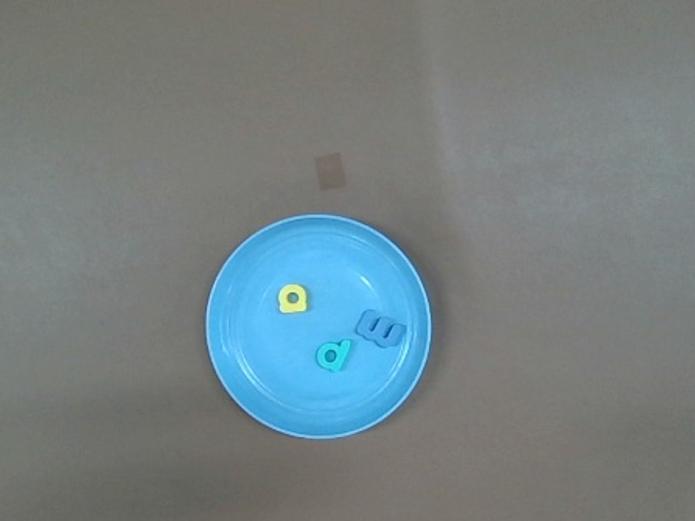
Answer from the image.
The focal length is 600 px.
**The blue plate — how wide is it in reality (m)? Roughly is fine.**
Approximately 0.20m.

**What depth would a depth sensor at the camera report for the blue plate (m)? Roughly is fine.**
Around 0.55m.

